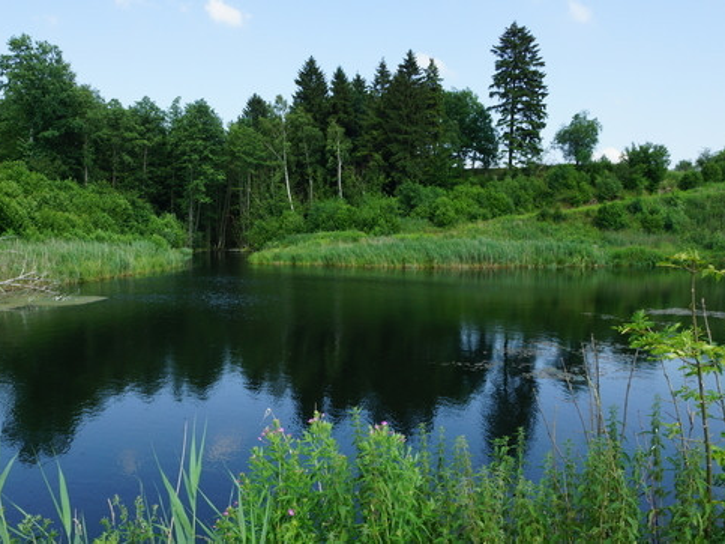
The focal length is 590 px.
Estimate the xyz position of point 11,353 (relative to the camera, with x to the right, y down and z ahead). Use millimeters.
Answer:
(-6951, 1618, 11501)

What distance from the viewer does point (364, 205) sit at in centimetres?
4970

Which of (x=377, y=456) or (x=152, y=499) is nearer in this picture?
(x=377, y=456)

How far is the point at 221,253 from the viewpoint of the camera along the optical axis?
2168 inches

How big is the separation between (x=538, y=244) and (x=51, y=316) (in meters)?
29.1

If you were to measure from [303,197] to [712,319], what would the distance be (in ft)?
142

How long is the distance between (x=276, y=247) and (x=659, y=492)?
41.7 m

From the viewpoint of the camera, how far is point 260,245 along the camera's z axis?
50.7 metres

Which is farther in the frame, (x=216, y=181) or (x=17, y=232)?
(x=216, y=181)

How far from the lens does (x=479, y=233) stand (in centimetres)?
4270

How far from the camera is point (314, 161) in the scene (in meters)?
55.5

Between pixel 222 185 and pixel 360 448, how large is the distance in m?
59.9

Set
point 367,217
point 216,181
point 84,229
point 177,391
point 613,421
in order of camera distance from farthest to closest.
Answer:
point 216,181, point 367,217, point 84,229, point 177,391, point 613,421

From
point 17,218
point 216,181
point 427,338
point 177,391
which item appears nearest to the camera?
point 177,391

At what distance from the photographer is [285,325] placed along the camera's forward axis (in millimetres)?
15760

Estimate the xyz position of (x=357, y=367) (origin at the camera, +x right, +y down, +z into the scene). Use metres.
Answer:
(-0.09, 1.82, 11.20)

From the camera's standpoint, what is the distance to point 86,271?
82.1 ft

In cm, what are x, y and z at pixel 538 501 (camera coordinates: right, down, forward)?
(126, 165, 426)

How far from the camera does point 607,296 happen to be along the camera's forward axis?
22.4 meters

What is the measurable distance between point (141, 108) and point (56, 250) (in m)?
33.2

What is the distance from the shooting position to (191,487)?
2753 mm

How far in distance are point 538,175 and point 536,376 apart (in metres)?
48.9

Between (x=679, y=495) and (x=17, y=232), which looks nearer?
(x=679, y=495)
